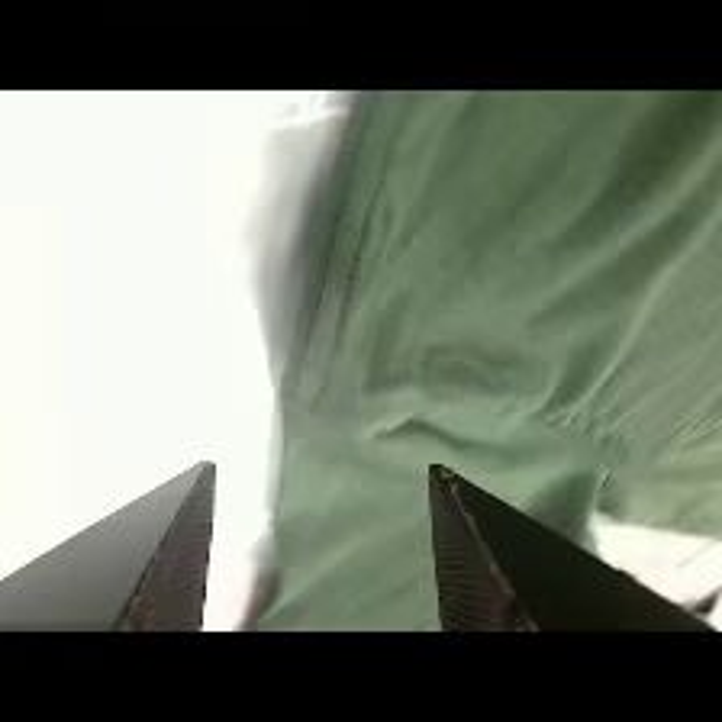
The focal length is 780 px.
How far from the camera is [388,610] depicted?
33.3 centimetres

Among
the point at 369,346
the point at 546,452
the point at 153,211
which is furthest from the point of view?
the point at 546,452

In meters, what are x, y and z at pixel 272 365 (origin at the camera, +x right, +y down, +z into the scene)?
(-0.015, -0.002, 0.187)

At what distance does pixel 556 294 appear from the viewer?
0.743ft

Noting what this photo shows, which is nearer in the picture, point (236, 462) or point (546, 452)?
point (236, 462)

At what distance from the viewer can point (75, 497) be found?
0.184m

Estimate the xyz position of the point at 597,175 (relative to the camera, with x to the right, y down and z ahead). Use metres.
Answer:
(0.067, -0.051, 0.200)

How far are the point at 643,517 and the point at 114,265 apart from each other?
356 millimetres

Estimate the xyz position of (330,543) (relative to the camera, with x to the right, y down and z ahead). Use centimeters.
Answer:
(-0.2, 5.8, 26.3)

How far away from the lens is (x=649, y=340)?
28.3 centimetres

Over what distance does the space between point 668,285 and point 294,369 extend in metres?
0.143

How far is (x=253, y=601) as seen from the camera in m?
0.265

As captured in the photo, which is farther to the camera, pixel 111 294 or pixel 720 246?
pixel 720 246

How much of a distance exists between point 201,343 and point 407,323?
0.058 meters

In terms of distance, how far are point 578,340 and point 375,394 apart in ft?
0.256

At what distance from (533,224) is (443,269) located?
27mm

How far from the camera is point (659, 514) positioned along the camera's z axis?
0.427 metres

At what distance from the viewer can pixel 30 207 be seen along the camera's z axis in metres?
0.129

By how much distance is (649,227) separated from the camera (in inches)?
8.85

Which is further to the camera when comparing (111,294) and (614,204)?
(614,204)

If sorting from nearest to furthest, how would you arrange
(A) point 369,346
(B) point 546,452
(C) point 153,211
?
(C) point 153,211, (A) point 369,346, (B) point 546,452

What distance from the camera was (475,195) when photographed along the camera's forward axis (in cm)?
18.1

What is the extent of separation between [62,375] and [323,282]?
0.059 meters
